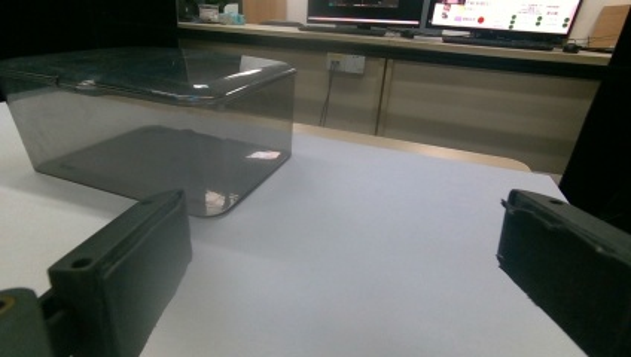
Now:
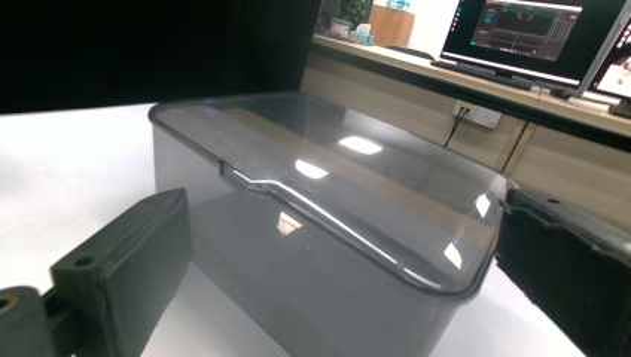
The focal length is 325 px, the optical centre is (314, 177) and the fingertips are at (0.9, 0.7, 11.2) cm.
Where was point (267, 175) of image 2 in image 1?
[91, 77]
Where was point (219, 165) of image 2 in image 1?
[55, 81]
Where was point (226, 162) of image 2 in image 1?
[59, 77]
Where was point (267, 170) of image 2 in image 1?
[92, 74]
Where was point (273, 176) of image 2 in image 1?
[96, 76]
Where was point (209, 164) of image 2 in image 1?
[49, 86]
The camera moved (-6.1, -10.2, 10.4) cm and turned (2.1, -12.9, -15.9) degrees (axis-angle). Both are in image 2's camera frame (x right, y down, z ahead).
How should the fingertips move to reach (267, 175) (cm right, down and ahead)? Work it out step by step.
Same point in image 1: (91, 77)
Lens distortion: small
Without the rotation = (91, 77) rotated by (-2.1, 12.9, 15.9) degrees = (215, 58)
Shift in y = 58 - 175 = -117 px
Pixels from centre = 58 - 177 = -119 px
Depth = (focal length × move down - pixels from centre × move ahead) / shift = (325 × (-10.2) - (-119) × 10.4) / (-117) = (-3315 - (-1237.6)) / (-117) = -2077.4 / (-117) = 17.8 cm
Right of the camera = (x - centre x) × depth / focal length = (267 - 314) × 17.8 / 325 = -2.6 cm
Down from the camera = (y - centre y) × depth / focal length = (175 - 177) × 17.8 / 325 = -0.1 cm
Offset = (right, down, depth) - fingertips = (-2.6, -0.1, 17.8) - (0.9, 0.7, 11.2) = (-3.5, -0.8, 6.6) cm
Between the fingers? no
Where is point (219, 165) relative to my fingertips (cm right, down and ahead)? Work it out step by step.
Same point in image 1: (55, 81)
Lens distortion: small
Without the rotation = (55, 81) rotated by (-2.1, 12.9, 15.9) degrees = (187, 56)
Shift in y = 56 - 165 = -109 px
Pixels from centre = 56 - 177 = -121 px
Depth = (focal length × move down - pixels from centre × move ahead) / shift = (325 × (-10.2) - (-121) × 10.4) / (-109) = (-3315 - (-1258.4)) / (-109) = -2056.6 / (-109) = 18.9 cm
Right of the camera = (x - centre x) × depth / focal length = (219 - 314) × 18.9 / 325 = -5.5 cm
Down from the camera = (y - centre y) × depth / focal length = (165 - 177) × 18.9 / 325 = -0.7 cm
Offset = (right, down, depth) - fingertips = (-5.5, -0.7, 18.9) - (0.9, 0.7, 11.2) = (-6.4, -1.4, 7.7) cm
Between the fingers? no
